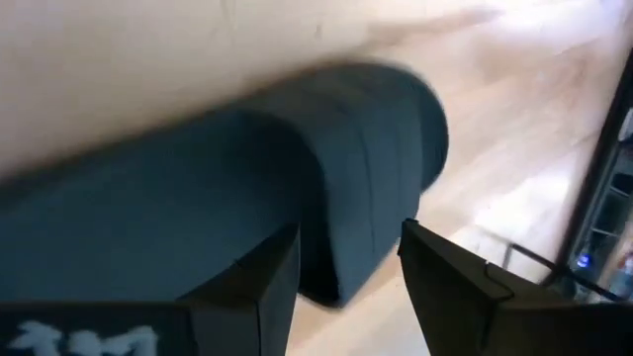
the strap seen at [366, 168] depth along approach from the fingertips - 3.1 centimetres
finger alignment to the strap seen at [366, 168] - right by 0.9 centimetres and up by 1.4 centimetres
